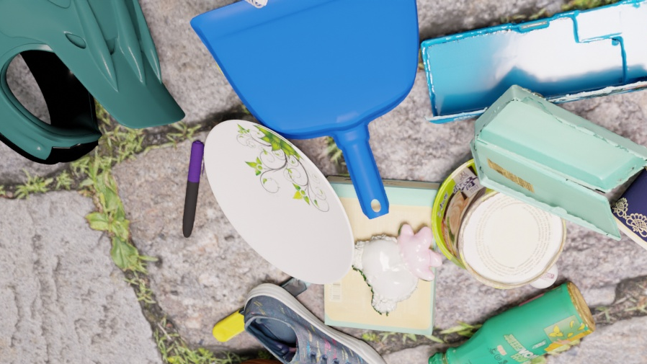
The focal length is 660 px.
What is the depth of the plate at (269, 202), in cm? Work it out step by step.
Opposite edges: (214, 127), (343, 277)
Physical span across the line of sight ≈ 23.7 cm
Span in pixels = √((343 - 214)² + (277 - 127)²) = 198 px
Distance = focal length · physical span / span in pixels = 660 · 23.7 / 198 = 79.0 cm
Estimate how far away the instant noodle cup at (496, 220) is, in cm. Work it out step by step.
Opposite edges: (435, 194), (556, 275)
Physical span across the line of sight ≈ 16.3 cm
Span in pixels = √((556 - 435)² + (275 - 194)²) = 146 px
Distance = focal length · physical span / span in pixels = 660 · 16.3 / 146 = 73.7 cm
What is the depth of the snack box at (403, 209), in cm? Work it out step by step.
Opposite edges: (385, 179), (385, 331)
Physical span across the line of sight ≈ 19.0 cm
Span in pixels = 331 - 179 = 152 px
Distance = focal length · physical span / span in pixels = 660 · 19.0 / 152 = 82.5 cm
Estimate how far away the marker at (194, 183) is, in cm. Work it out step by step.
Opposite edges: (198, 140), (186, 237)
Physical span across the line of sight ≈ 12.7 cm
Span in pixels = √((198 - 186)² + (237 - 140)²) = 98 px
Distance = focal length · physical span / span in pixels = 660 · 12.7 / 98 = 85.5 cm
